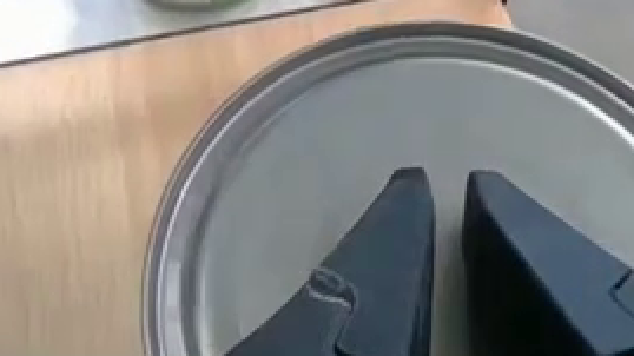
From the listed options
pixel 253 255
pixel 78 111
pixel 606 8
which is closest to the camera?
pixel 253 255

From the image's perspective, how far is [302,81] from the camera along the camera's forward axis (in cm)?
11.9

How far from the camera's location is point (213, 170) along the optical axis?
115 mm

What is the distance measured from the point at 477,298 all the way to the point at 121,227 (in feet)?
0.821

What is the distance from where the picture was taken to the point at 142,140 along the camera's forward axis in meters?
0.347

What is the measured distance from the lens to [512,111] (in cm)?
11.6

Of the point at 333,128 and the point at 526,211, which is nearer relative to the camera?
the point at 526,211

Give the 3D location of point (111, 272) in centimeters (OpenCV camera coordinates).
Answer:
(-8.0, 3.6, 31.9)

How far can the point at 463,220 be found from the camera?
108mm

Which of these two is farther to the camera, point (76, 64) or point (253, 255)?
point (76, 64)

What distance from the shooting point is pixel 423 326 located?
0.075 m

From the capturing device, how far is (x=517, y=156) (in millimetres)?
113

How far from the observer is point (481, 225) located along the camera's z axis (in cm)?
9.6

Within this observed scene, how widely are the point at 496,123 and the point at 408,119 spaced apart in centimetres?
1.3

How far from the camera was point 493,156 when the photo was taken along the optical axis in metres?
0.113

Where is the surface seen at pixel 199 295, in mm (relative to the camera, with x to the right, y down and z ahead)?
(-16, 16, 111)

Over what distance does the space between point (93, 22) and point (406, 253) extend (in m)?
0.333

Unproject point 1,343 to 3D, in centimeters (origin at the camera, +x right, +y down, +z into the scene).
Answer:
(-11.7, 6.0, 30.6)

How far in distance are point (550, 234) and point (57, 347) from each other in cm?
25.9

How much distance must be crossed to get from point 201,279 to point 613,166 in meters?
0.063

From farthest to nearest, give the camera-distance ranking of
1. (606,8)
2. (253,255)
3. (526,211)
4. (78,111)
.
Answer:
1. (606,8)
2. (78,111)
3. (253,255)
4. (526,211)

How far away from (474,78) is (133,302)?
0.226m

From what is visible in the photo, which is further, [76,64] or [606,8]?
[606,8]
